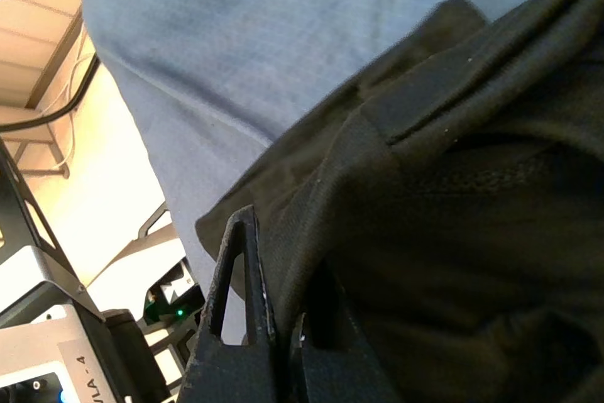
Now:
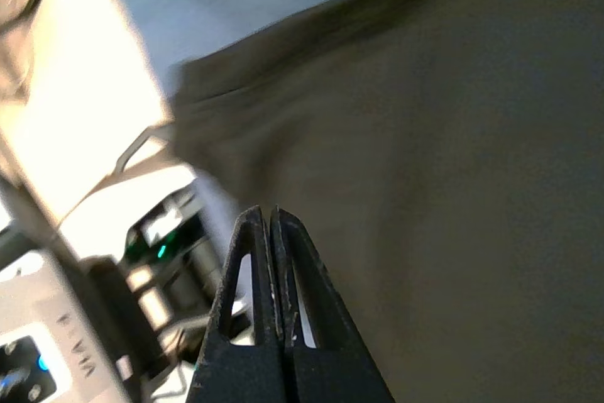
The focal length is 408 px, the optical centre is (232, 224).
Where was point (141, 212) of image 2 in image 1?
[159, 274]
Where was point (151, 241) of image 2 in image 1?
[169, 299]
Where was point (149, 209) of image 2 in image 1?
[166, 270]
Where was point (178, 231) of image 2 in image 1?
[190, 293]
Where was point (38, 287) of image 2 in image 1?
[60, 329]
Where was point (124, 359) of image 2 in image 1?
[130, 397]
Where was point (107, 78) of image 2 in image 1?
[138, 157]
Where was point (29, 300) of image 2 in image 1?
[52, 340]
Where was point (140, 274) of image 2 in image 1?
[159, 332]
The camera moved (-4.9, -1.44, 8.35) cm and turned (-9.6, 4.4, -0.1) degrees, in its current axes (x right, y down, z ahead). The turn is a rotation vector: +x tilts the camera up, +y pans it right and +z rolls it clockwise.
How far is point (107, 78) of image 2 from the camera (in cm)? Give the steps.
Same point in image 1: (138, 157)
Lens distortion: small
With the camera's turn undone = (138, 157) rotated by (9.6, -4.4, 0.1) degrees = (100, 82)
Shift in x = 100 - 107 = -7 px, too small to triangulate
Depth ≈ 137.2 cm
